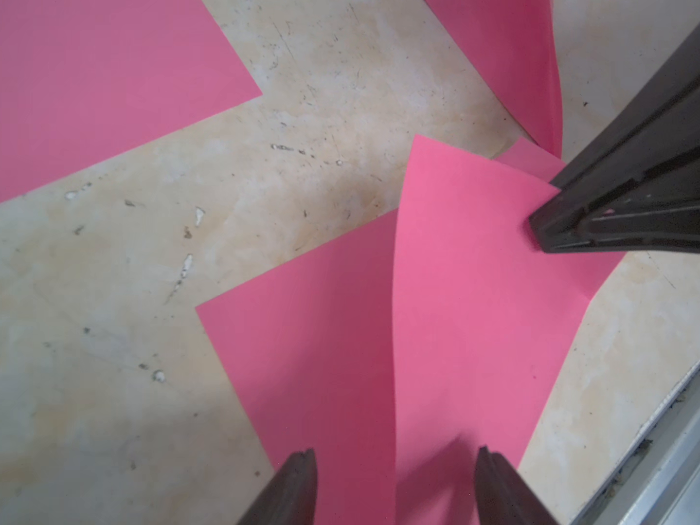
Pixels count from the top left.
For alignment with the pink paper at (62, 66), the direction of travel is left.
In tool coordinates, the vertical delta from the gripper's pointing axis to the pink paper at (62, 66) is ten centimetres up.
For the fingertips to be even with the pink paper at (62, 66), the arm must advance ten centimetres.
